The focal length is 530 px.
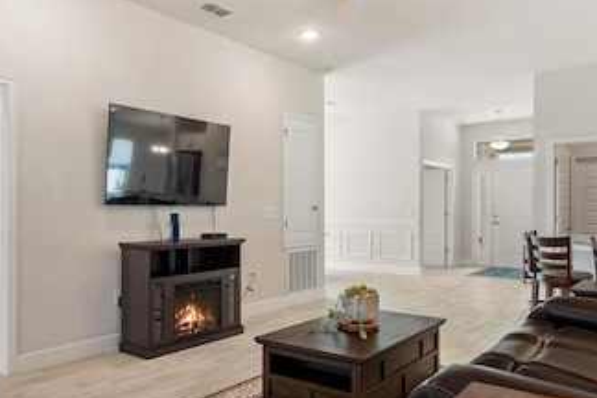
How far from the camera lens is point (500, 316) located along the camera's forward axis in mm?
6007

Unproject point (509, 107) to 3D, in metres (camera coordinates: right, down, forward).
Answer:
(3.58, -1.57, 9.63)

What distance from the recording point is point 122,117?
13.8ft

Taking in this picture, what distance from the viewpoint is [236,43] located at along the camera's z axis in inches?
220

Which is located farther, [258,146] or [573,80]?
[573,80]

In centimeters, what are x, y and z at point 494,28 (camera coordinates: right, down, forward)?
(189, -167, 548)

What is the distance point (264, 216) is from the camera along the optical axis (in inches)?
232

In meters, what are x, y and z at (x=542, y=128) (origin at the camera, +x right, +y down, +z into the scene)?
(3.08, -0.90, 7.19)

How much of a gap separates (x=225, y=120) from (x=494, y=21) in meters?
2.73

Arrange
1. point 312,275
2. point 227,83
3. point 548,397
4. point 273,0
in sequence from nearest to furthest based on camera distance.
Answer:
point 548,397
point 273,0
point 227,83
point 312,275

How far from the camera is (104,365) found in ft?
12.5

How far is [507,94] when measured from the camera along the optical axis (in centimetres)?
855

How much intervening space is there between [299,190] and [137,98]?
100 inches

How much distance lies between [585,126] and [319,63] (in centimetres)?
335

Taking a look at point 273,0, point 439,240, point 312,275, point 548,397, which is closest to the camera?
point 548,397

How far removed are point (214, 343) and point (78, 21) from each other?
112 inches

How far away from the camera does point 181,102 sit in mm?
4904

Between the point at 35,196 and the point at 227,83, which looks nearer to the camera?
the point at 35,196

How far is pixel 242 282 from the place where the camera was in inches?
215

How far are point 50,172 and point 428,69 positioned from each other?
4.87 meters

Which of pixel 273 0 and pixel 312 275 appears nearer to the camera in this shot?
pixel 273 0

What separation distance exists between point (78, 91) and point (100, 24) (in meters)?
0.60

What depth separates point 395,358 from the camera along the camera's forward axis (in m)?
2.86
